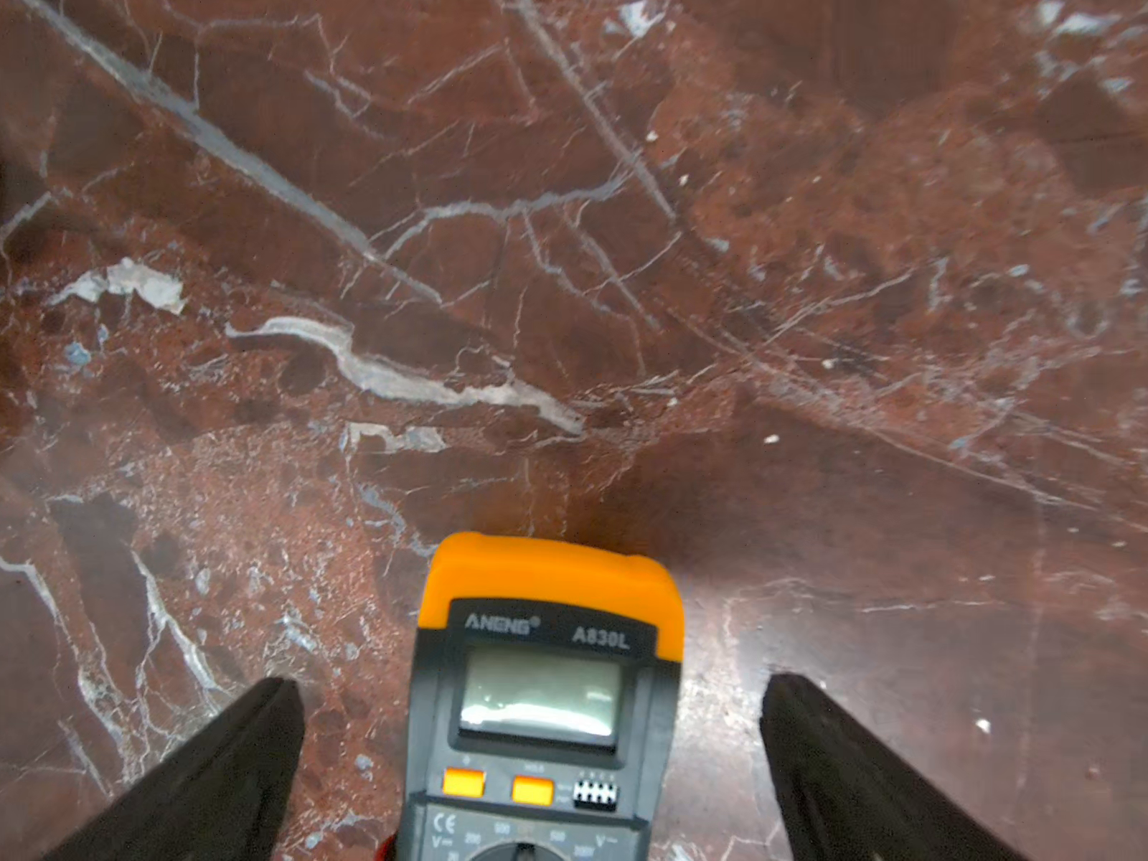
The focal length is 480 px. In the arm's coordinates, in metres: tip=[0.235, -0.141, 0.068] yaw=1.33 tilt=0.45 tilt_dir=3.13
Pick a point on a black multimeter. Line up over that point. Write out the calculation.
Black multimeter: pixel (549, 643)
Spot straight below the gripper: (540, 643)
Offset right in the picture ≈ 0.002 m
Offset up in the picture ≈ 0.000 m
Picture right, in the arm's axes = (cos(yaw), sin(yaw)) = (cos(1.33), sin(1.33)) = (0.238, 0.971)
Picture up, in the arm's axes = (-sin(yaw), cos(yaw)) = (-0.971, 0.238)
Move = offset right · picture right + offset up · picture up = 0.002 · (0.238, 0.971) + 0.000 · (-0.971, 0.238) = (0.000, 0.002) m
Goal = tip + move = (0.235, -0.141) + (0.000, 0.002) = (0.235, -0.139) m
Length of the move = √(0.000² + 0.002²) = 0.002 m
Already lined up (within 0.02 m)? 0.002 < 0.02, so yes
